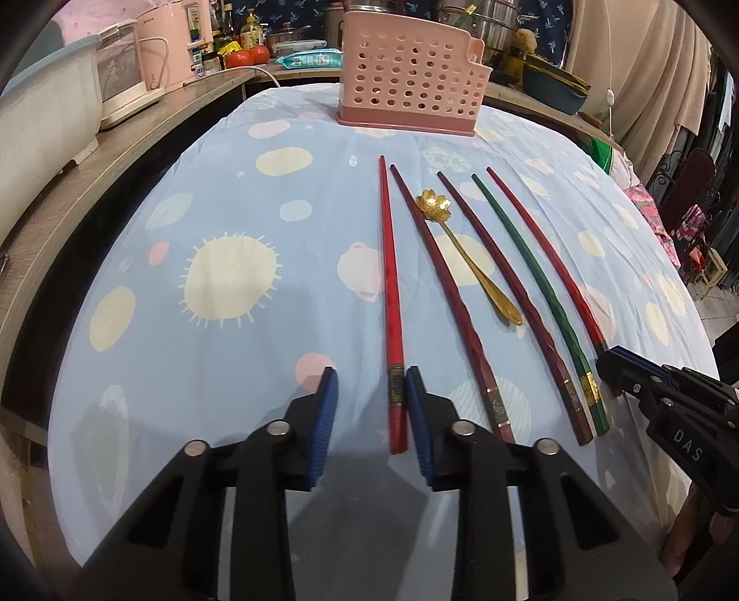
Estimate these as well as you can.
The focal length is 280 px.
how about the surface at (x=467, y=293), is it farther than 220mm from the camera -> No
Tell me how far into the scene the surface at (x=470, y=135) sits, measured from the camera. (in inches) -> 12.3in
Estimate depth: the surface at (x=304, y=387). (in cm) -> 12.0cm
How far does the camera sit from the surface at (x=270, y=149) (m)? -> 0.239m
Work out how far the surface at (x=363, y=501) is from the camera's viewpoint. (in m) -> 0.093m
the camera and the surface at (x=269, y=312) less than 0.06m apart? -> No
